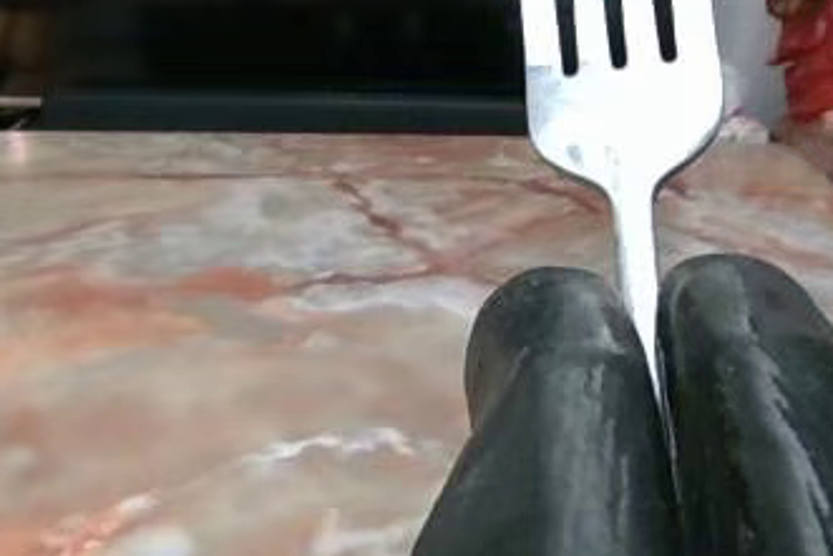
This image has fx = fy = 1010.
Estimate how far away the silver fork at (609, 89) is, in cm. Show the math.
Real size ≈ 2.4 cm
Edges: (526, 98), (722, 79)
Apparent size = √((722 − 526)² + (98 − 79)²) = 197 px
Depth = focal length × real size ÷ apparent size = 1010 × 2.4 ÷ 197 = 12.3 cm
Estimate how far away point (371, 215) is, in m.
0.671
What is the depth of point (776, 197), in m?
0.736
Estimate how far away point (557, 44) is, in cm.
13.2
